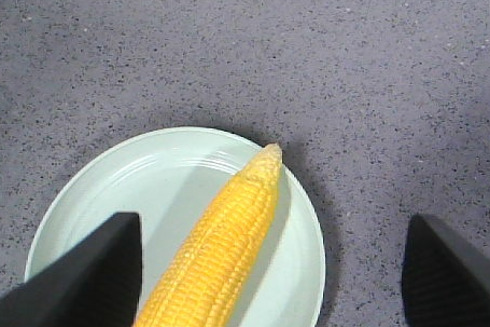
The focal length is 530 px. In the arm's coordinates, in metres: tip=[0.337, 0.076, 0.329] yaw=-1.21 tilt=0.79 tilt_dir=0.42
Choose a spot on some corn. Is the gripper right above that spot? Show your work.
Corn: pixel (180, 324)
Where the gripper would land: (291, 322)
Gap right in the picture ≈ -0.064 m
Gap up in the picture ≈ -0.003 m
Picture right, in the arm's axes = (cos(yaw), sin(yaw)) = (cos(-1.21), sin(-1.21)) = (0.353, -0.936)
Picture up, in the arm's axes = (-sin(yaw), cos(yaw)) = (0.936, 0.353)
Move = gap right × picture right + gap up × picture up = -0.064 × (0.353, -0.936) + (-0.003) × (0.936, 0.353) = (-0.025, 0.059) m
Goal = tip + move = (0.337, 0.076) + (-0.025, 0.059) = (0.312, 0.135) m
Length of the move = √((-0.025)² + 0.059²) = 0.064 m
Lined up (within 0.02 m)? 0.064 ≥ 0.02, so no
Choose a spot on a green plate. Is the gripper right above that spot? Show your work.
Green plate: pixel (163, 174)
Where the gripper would land: (291, 322)
Gap right in the picture ≈ -0.095 m
Gap up in the picture ≈ 0.102 m
Picture right, in the arm's axes = (cos(yaw), sin(yaw)) = (cos(-1.21), sin(-1.21)) = (0.353, -0.936)
Picture up, in the arm's axes = (-sin(yaw), cos(yaw)) = (0.936, 0.353)
Move = gap right × picture right + gap up × picture up = -0.095 × (0.353, -0.936) + 0.102 × (0.936, 0.353) = (0.062, 0.125) m
Goal = tip + move = (0.337, 0.076) + (0.062, 0.125) = (0.399, 0.201) m
Length of the move = √(0.062² + 0.125²) = 0.140 m
Lined up (within 0.02 m)? 0.140 ≥ 0.02, so no
